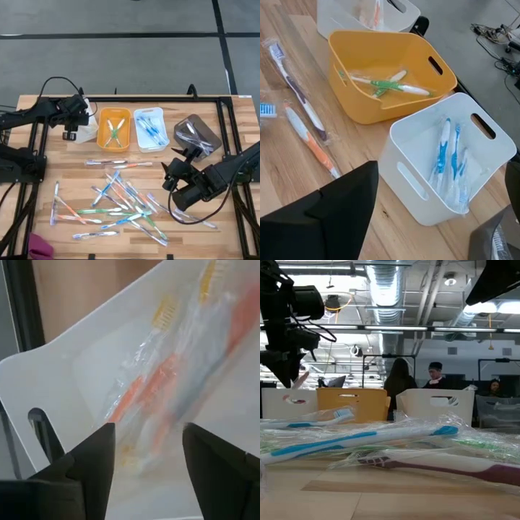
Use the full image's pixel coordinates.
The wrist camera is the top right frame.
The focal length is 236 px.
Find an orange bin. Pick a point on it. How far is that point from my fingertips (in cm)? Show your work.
Where the fingertips would meet: pixel (443, 170), depth ≈ 10.9 cm
Orange bin: pixel (384, 61), depth ≈ 46.6 cm
Forward = object depth - fingertip depth = 46.6 - 10.9 = 35.7 cm
Right of the fingertips ≈ -8.2 cm
Down from the fingertips ≈ -15.6 cm
Total distance = sqrt(forward^2 + right^2 + down^2) = sqrt(35.7^2 + (-8.2)^2 + (-15.6)^2) = 39.8 cm
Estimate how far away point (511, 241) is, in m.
0.370
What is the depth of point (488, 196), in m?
0.406
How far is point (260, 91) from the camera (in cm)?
32.6
